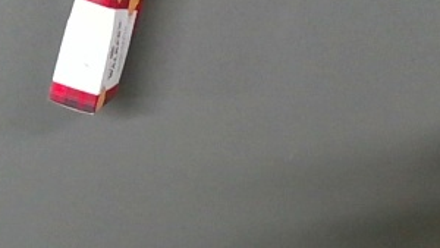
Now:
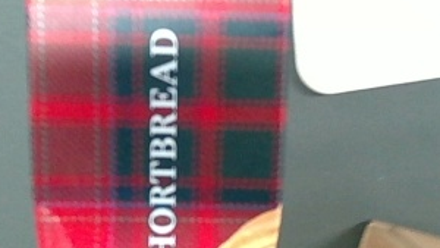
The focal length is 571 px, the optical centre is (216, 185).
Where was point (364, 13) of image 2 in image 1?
out of view
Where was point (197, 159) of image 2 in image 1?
moved
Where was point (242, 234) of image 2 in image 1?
moved
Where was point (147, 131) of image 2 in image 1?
moved
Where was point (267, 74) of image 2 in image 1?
moved
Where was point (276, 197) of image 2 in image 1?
moved
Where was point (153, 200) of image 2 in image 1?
moved
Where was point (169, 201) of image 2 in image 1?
moved
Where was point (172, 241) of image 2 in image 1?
moved
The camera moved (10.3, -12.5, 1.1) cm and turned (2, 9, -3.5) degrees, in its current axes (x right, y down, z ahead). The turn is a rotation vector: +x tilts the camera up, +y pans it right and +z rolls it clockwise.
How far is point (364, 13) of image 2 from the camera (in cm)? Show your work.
In image 1: out of view, so can't triangulate
Depth ≈ 54.0 cm
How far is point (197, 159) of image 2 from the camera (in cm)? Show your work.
In image 1: it moved, so can't triangulate
Depth ≈ 8.4 cm
